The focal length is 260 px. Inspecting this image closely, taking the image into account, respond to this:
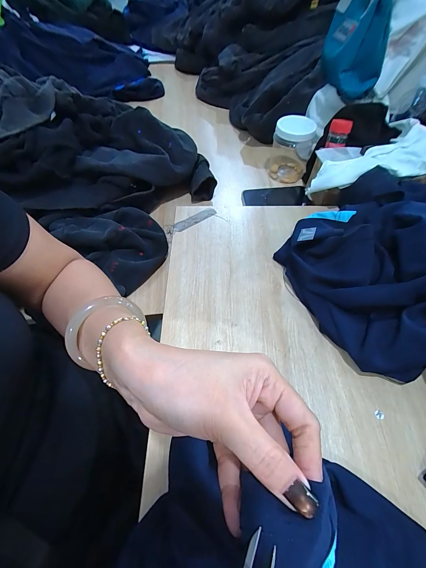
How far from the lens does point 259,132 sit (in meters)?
0.744

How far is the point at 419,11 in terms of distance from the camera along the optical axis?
0.487 metres

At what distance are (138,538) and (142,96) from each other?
110.8 cm

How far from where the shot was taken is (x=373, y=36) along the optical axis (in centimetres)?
51.9

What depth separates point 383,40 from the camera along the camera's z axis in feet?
1.743

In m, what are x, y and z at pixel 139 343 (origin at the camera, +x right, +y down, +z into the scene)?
(-0.049, 0.040, 0.173)

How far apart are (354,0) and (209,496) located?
3.096 ft

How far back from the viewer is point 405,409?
0.332 meters

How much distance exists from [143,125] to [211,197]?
204 mm

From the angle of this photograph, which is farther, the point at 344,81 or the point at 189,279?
the point at 344,81

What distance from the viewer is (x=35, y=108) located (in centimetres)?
47.4

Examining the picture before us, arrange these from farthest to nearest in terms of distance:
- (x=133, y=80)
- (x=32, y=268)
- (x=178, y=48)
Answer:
(x=178, y=48) → (x=133, y=80) → (x=32, y=268)

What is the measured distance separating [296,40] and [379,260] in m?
0.851

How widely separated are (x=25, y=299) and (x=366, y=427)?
0.431m

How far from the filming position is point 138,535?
0.264m

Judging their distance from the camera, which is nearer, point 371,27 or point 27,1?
point 371,27

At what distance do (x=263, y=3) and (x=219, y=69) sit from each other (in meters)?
0.224

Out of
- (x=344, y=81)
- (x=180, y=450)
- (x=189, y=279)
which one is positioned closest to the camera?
(x=180, y=450)

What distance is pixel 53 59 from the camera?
879 mm

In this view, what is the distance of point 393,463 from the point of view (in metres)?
0.299

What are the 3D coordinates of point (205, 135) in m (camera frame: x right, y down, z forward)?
(-0.022, -0.452, 0.790)

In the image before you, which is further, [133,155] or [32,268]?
[133,155]

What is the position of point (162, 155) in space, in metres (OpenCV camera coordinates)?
(-0.106, -0.273, 0.554)
